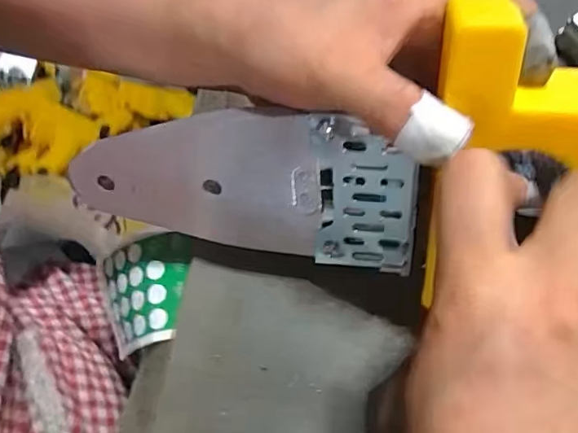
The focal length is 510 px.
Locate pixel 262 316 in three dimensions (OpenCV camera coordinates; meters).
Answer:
(-0.013, 0.049, 0.251)

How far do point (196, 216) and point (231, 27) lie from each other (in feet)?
0.285

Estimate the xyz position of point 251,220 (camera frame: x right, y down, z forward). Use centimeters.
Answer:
(-1.7, 0.2, 23.8)

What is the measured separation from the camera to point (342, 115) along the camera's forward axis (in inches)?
7.82

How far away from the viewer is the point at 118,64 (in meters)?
0.254

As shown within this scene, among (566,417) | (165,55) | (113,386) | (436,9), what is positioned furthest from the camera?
(113,386)

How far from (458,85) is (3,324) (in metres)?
0.233

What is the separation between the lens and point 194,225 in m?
0.245

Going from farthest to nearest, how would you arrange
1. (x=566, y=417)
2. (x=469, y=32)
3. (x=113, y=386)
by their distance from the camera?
(x=113, y=386) → (x=469, y=32) → (x=566, y=417)

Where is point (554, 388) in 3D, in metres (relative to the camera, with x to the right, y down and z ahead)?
(0.061, 0.040, 0.114)

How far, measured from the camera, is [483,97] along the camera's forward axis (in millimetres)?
168

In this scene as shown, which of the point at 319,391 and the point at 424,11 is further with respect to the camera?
the point at 319,391

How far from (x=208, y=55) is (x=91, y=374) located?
0.718 feet

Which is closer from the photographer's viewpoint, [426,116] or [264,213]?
[426,116]

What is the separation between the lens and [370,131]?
200mm

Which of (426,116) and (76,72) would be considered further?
(76,72)

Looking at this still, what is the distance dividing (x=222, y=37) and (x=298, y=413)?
168mm

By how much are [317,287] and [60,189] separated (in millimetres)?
424

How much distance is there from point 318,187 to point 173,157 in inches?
2.59

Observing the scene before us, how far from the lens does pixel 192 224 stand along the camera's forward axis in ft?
0.803

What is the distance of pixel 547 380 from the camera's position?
114 mm

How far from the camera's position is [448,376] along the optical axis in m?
0.128

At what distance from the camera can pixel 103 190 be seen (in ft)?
0.807
